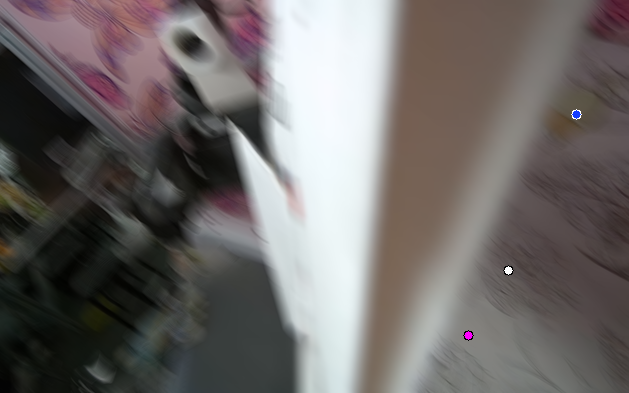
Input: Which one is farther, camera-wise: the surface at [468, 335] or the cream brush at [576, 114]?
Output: cream brush at [576, 114]
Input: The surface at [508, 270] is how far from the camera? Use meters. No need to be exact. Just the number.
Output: 0.50
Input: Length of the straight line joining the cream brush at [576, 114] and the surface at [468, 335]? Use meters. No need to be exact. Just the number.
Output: 0.45
